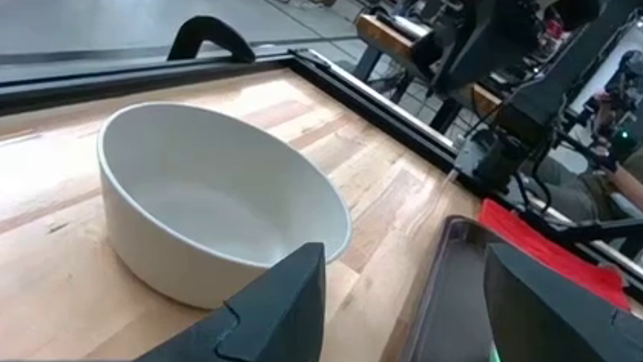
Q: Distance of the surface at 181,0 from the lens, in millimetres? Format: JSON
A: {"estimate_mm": 4034}
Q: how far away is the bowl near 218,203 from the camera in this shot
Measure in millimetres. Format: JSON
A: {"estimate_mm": 402}
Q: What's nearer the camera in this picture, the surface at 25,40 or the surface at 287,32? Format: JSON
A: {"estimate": "surface at 25,40"}
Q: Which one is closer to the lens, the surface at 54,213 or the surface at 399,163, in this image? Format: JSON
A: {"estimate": "surface at 54,213"}
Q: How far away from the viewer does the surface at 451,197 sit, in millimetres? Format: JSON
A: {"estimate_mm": 679}
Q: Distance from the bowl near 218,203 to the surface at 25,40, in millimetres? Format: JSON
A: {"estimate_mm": 2515}
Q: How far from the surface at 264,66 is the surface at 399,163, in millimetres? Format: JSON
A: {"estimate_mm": 237}
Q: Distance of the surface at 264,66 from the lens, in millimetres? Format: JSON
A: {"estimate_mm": 722}
